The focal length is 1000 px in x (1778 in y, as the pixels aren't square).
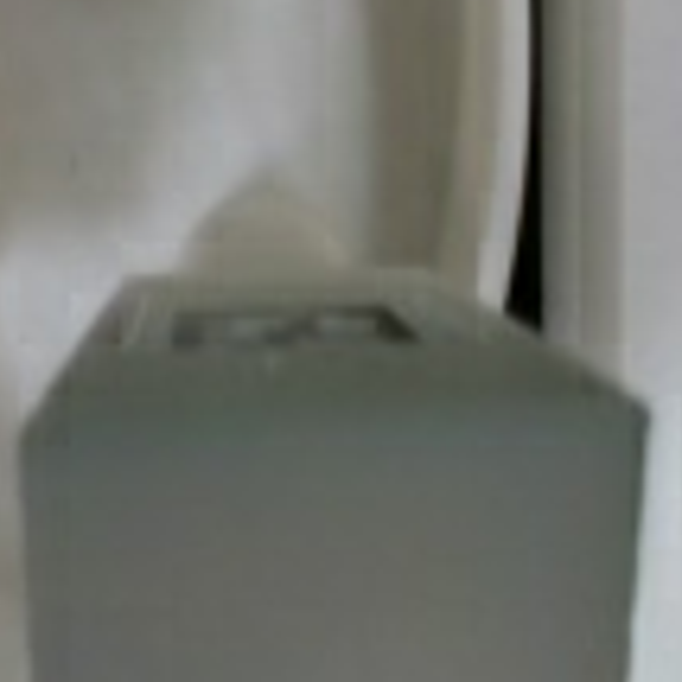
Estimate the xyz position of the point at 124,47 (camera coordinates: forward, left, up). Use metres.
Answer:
(0.133, 0.029, 0.022)

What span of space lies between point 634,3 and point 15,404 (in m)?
0.088

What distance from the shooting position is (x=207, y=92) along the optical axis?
13.6 centimetres

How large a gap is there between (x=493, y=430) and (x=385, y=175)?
78mm

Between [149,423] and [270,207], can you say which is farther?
[270,207]

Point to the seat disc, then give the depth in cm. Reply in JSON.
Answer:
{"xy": [181, 15], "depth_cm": 13.3}

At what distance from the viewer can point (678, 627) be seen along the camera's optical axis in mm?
136

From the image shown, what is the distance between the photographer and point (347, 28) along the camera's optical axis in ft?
0.446

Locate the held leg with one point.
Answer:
(341, 589)

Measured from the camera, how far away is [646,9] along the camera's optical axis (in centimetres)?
12.0

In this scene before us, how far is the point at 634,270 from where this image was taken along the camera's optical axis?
0.412ft

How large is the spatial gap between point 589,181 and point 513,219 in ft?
0.064

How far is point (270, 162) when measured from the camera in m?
0.139

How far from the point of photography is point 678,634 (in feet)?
0.448

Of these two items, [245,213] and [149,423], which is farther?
[245,213]

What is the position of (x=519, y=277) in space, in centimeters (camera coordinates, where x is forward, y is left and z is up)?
(15.0, -2.6, 0.5)

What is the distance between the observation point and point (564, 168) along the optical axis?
0.412 feet

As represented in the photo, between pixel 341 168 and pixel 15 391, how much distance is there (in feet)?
0.165
